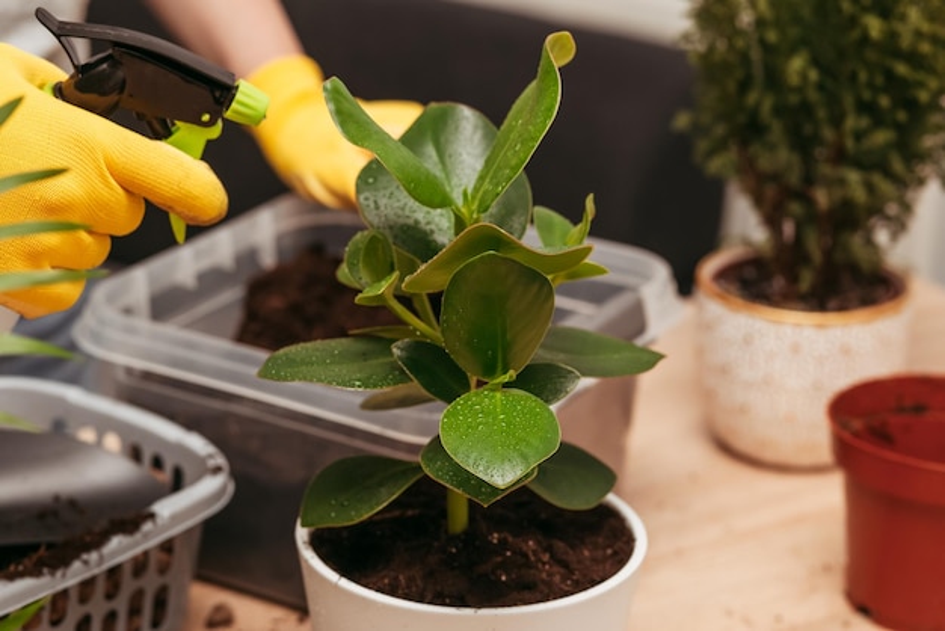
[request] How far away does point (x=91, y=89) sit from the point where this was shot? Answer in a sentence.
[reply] The estimated depth of point (x=91, y=89) from the camera is 90 cm.
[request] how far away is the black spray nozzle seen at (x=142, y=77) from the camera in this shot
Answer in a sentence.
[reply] From where the picture was taken, the black spray nozzle seen at (x=142, y=77) is about 88 cm away.
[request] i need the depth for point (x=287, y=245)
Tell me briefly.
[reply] The depth of point (x=287, y=245) is 134 cm.
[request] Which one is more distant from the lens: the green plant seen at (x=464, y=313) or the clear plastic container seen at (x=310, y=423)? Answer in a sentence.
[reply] Seen from the camera, of the green plant seen at (x=464, y=313) and the clear plastic container seen at (x=310, y=423) the further one is the clear plastic container.
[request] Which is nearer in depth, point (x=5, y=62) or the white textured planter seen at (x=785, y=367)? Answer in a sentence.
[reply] Out of point (x=5, y=62) and the white textured planter seen at (x=785, y=367), closest to the camera is point (x=5, y=62).
